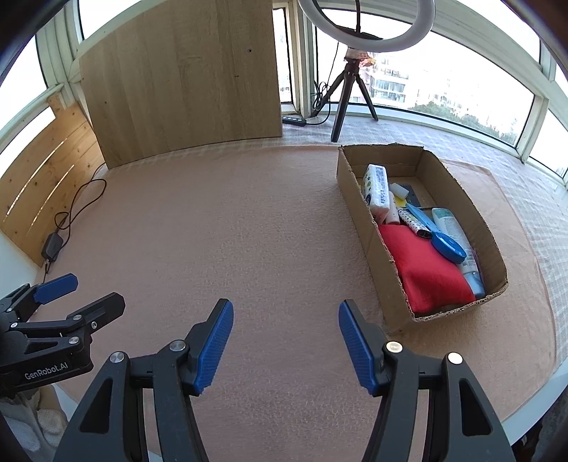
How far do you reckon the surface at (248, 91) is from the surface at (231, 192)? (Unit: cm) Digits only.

23.3

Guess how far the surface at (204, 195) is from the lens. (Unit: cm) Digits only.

35.3

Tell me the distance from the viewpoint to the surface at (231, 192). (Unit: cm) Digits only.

35.1

